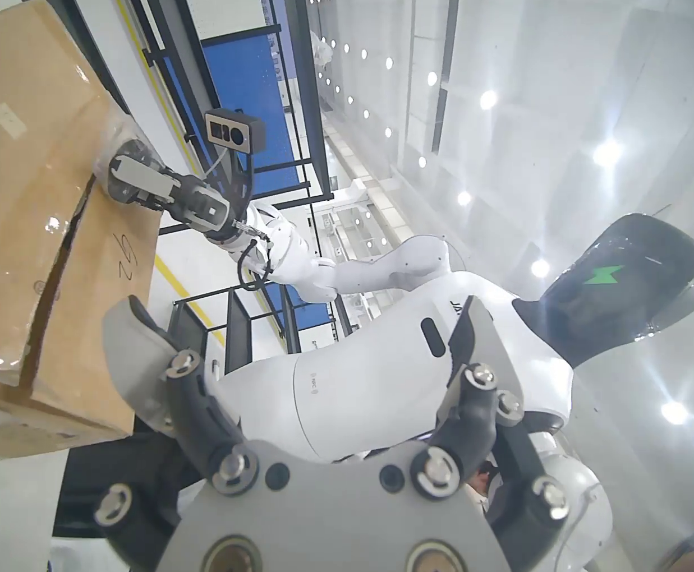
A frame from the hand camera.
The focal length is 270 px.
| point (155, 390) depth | 7.3 centimeters |
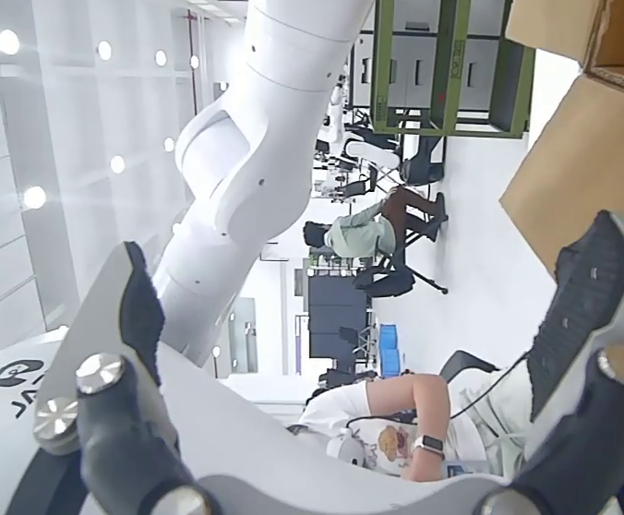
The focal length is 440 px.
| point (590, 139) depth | 28.6 centimeters |
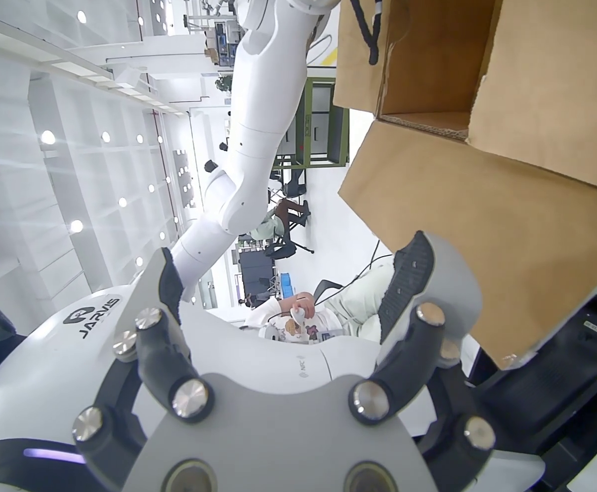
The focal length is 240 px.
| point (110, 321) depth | 27.5 centimeters |
